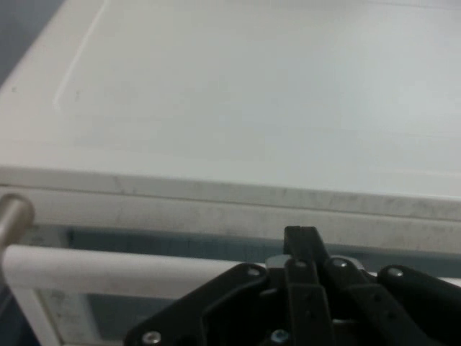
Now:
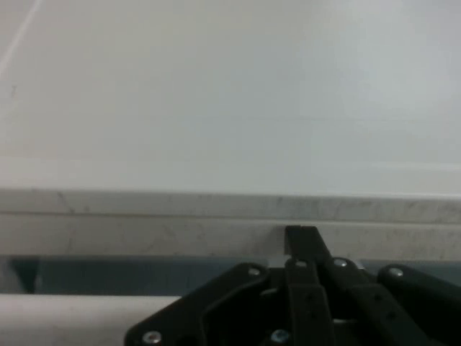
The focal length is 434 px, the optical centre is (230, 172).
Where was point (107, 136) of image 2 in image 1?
[151, 131]
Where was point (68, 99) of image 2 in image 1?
[120, 100]
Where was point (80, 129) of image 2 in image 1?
[130, 124]
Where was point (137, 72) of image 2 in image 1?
[175, 80]
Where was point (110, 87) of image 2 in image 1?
[153, 92]
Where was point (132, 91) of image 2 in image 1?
[170, 96]
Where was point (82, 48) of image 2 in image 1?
[131, 59]
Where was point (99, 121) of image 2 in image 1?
[144, 119]
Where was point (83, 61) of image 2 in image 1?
[131, 70]
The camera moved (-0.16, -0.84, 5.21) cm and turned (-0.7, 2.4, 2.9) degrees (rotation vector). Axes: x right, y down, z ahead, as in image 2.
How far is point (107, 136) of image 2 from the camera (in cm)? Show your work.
Same point in image 1: (151, 131)
Lens distortion: small
Corrected for the turn = (151, 131) rotated by (0.7, -2.4, -2.9) degrees = (130, 130)
Parallax in x = 130 - 107 = 23 px
Pixels from centre = 130 - 230 = -100 px
Depth = (focal length × move right - pixels from centre × move ahead) / parallax = (434 × (-0.16) - (-100) × 5.21) / 23 = (-69.44 - (-521)) / 23 = 451.56 / 23 = 19.6 cm
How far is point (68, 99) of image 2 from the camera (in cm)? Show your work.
Same point in image 1: (120, 100)
Lens distortion: small
Corrected for the turn = (120, 100) rotated by (0.7, -2.4, -2.9) degrees = (96, 100)
Parallax in x = 96 - 68 = 28 px
Pixels from centre = 96 - 230 = -134 px
Depth = (focal length × move right - pixels from centre × move ahead) / parallax = (434 × (-0.16) - (-134) × 5.21) / 28 = (-69.44 - (-698.14)) / 28 = 628.7 / 28 = 22.5 cm
